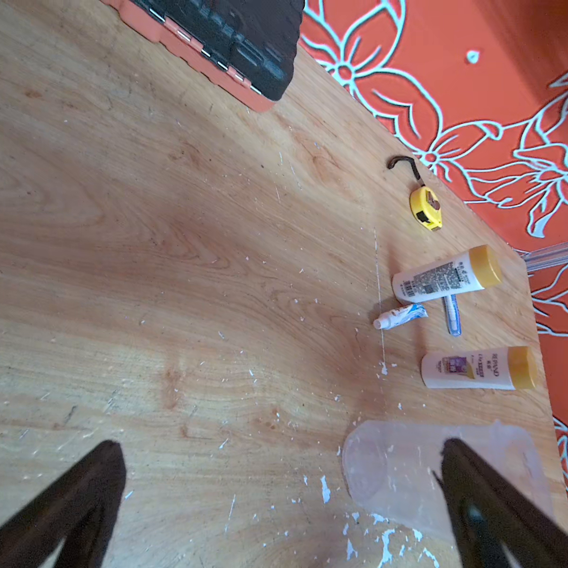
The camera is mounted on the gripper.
Query: The gripper must shift which way to line up with the toothpaste tube at pixel (399, 315), left or right?
Result: right
Query: how far till the fingertips are even with the toothpaste tube at pixel (399, 315)
Use millimeters. Digits only.
Result: 259
